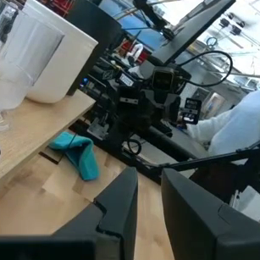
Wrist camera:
distance point column 257, row 41 to point column 235, row 31 (cm) = 38
real distance point column 120, row 257 to point column 124, row 190 (cm) = 3
depth order point column 17, row 75 vs point column 197, row 250 - farther = point column 17, row 75
camera range to point column 257, row 41 (cm) = 429
camera range to point column 55, row 37 (cm) = 26
